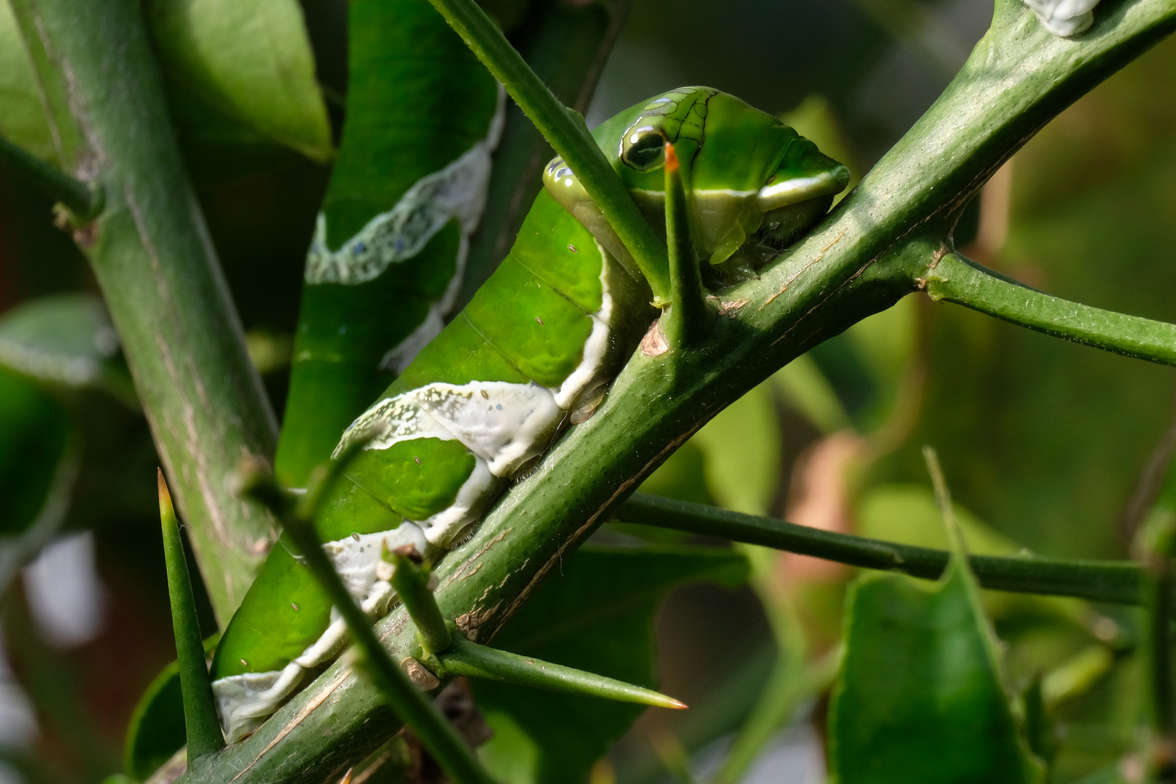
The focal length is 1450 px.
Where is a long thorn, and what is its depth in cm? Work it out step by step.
Location: (189, 639)
Edge pixels: (160, 470), (207, 753)
Size in the image = √((207 - 160)² + (753 - 470)²) = 287 px
Physical size ≈ 1.5 cm
Depth = focal length × physical size / size in the image = 1450 × 1.5 / 287 = 7.6 cm
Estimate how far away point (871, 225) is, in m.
0.073
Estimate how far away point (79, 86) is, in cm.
10.1
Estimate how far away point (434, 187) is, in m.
0.108
